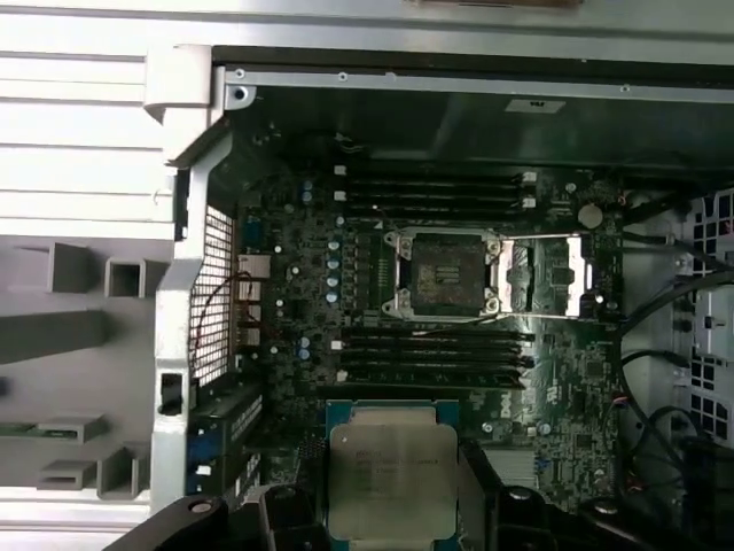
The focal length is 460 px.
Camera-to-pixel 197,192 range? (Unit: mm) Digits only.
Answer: 231
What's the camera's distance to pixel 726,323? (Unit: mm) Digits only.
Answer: 284
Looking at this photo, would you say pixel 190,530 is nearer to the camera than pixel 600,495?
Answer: yes
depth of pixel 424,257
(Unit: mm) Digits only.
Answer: 363
